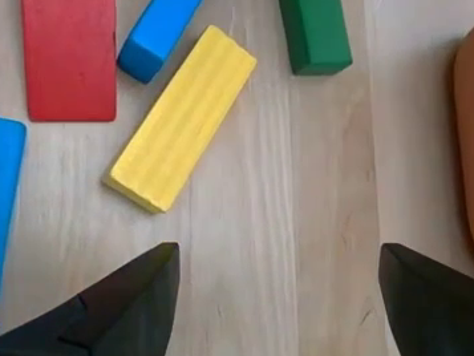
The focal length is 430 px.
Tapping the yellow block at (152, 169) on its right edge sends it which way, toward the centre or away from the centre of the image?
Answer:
away from the centre
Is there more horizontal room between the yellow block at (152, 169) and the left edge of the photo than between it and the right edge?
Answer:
no
